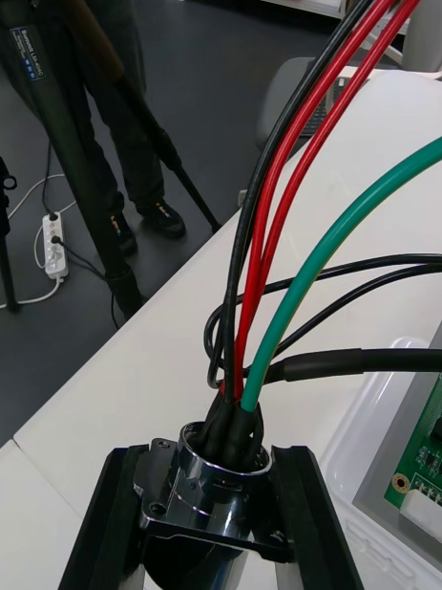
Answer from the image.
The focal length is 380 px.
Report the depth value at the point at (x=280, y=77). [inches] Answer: 48.6 inches
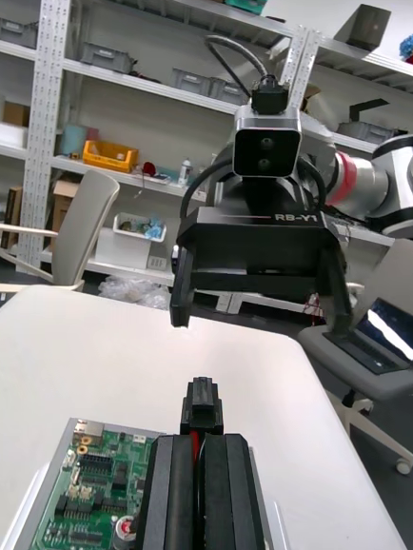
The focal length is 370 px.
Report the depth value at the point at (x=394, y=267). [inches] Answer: 68.7 inches
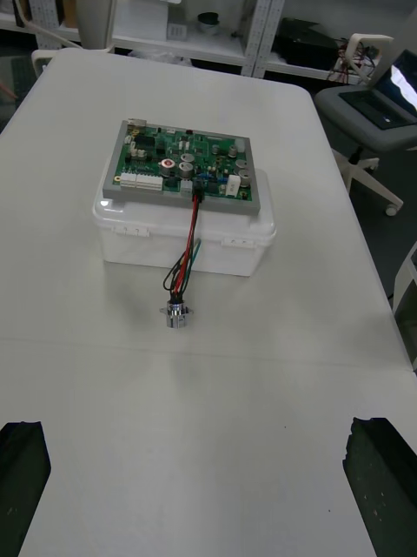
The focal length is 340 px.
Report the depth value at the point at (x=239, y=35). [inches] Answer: 100.7 inches
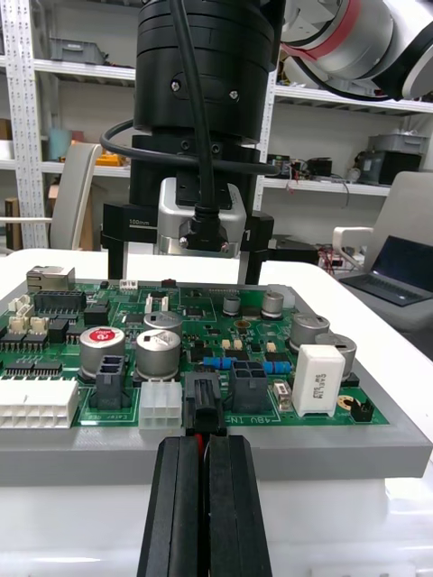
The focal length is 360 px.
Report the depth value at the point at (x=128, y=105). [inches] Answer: 99.5 inches
